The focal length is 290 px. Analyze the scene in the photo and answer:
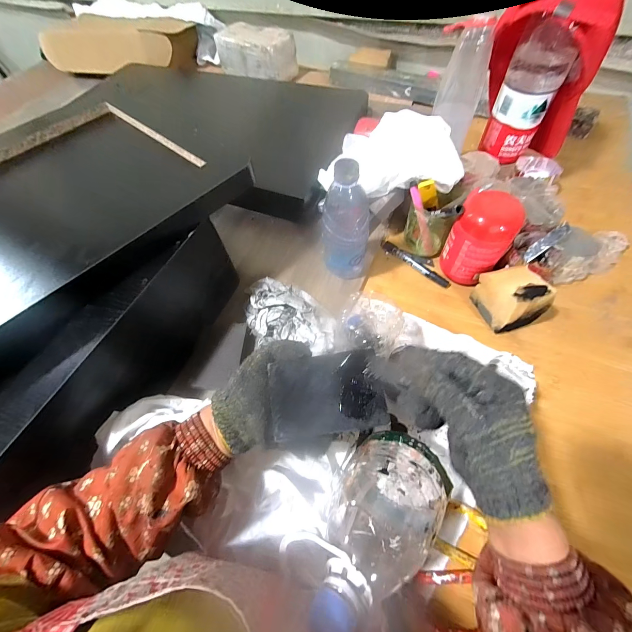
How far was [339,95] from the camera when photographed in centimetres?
69.5

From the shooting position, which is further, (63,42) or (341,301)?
(63,42)

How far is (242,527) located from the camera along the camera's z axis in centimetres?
33.5

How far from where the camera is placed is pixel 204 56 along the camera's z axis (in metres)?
0.99

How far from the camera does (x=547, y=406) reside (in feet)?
1.30

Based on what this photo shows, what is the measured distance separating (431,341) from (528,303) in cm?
13.5

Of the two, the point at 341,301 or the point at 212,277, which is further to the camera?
the point at 341,301

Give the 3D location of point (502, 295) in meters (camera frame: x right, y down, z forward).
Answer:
(0.261, -0.029, 0.413)

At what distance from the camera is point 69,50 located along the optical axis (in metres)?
0.96

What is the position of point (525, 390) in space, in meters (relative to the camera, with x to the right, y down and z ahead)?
(0.256, 0.090, 0.358)

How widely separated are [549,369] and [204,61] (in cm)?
130.2

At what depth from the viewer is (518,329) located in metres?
0.45

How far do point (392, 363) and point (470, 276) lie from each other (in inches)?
11.38

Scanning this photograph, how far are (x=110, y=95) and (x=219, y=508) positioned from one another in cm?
69.1

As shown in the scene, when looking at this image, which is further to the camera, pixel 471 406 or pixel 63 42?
pixel 63 42

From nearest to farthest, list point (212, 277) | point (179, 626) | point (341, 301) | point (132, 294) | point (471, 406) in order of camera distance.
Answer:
point (179, 626), point (471, 406), point (132, 294), point (212, 277), point (341, 301)

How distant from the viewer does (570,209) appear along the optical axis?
570mm

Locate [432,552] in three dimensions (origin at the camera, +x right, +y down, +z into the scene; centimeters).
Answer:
(13.1, 26.4, 32.8)

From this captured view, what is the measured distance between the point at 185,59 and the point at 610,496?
4.831 feet

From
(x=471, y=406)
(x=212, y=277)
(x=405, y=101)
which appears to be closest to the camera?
(x=471, y=406)

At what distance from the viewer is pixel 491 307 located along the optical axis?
0.44 metres

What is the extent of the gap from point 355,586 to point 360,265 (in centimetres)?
39.8

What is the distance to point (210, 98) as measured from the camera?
60.3 centimetres
